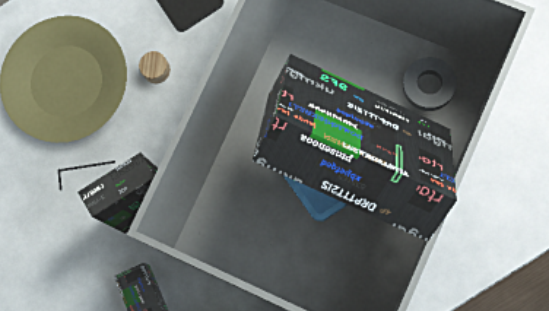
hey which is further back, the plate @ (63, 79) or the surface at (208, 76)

the plate @ (63, 79)

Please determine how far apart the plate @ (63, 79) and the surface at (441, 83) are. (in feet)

1.7 ft

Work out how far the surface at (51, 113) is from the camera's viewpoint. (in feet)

4.3 ft

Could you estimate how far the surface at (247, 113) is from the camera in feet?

4.3 ft

